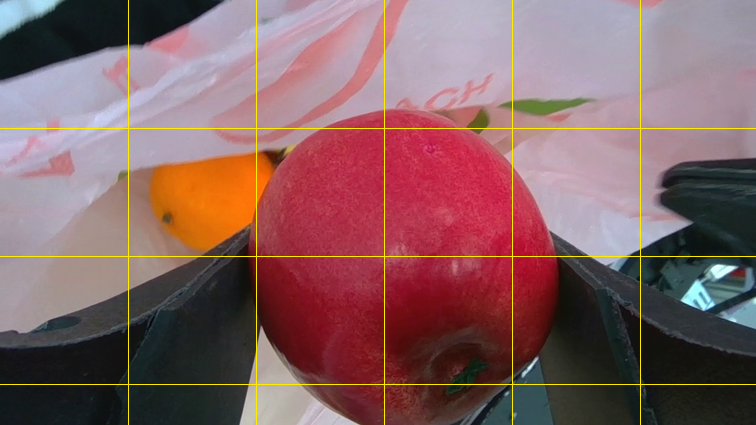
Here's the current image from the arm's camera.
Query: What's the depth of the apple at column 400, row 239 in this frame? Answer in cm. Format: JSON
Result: {"answer_cm": 9.5}
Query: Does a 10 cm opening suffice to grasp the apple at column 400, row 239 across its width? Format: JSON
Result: {"answer": true}
